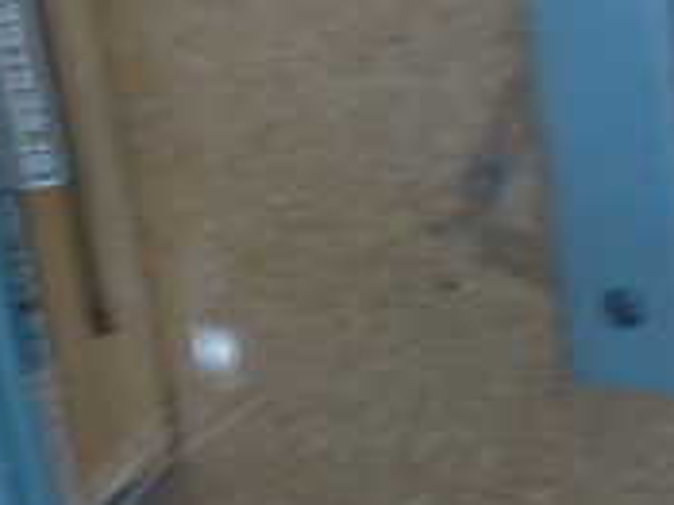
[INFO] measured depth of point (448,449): 12 inches
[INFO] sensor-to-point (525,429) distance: 11 inches
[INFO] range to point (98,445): 13 inches
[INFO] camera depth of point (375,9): 11 inches
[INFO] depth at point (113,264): 13 inches
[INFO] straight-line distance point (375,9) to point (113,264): 4 inches
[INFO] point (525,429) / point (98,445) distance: 5 inches
